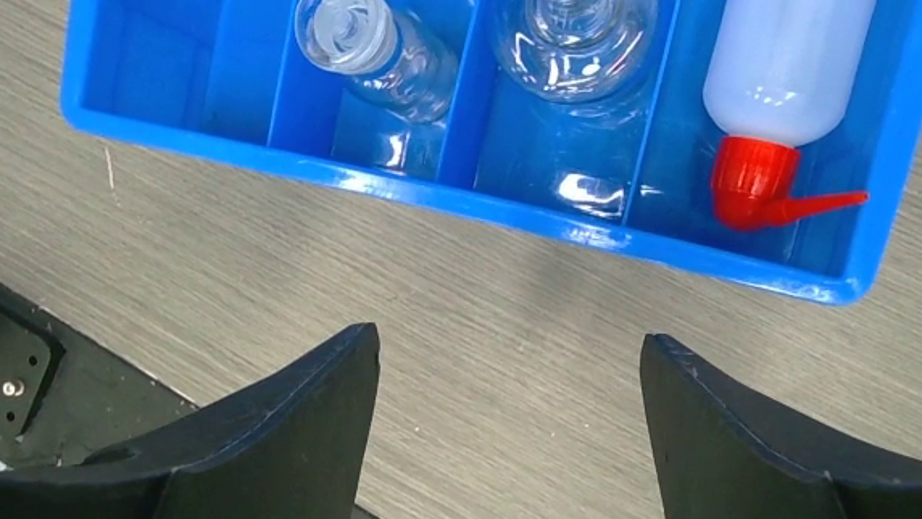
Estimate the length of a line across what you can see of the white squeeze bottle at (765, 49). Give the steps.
Physical size ≈ 5.6 cm
Edge pixels: (715, 43), (857, 61)
Size in the image = sqrt((857 - 715)^2 + (61 - 43)^2) = 143 px
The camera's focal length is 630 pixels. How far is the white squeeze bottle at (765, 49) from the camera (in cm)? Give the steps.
Distance = focal length * physical size / size in the image = 630 * 5.6 / 143 = 24.7 cm
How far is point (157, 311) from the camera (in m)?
0.373
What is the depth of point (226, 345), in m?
0.366
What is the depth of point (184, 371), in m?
0.372
